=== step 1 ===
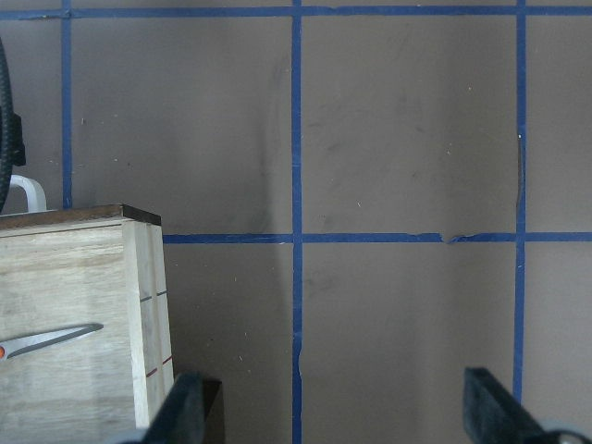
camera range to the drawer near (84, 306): 342 millimeters
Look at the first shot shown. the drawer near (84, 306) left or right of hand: left
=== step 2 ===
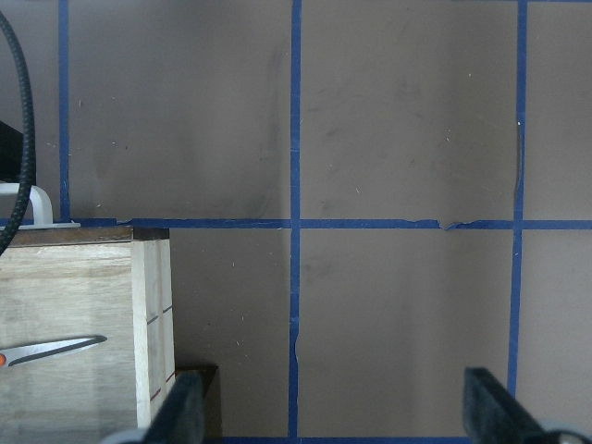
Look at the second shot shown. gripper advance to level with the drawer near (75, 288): 178 millimeters
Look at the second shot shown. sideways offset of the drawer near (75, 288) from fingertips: left by 191 millimeters
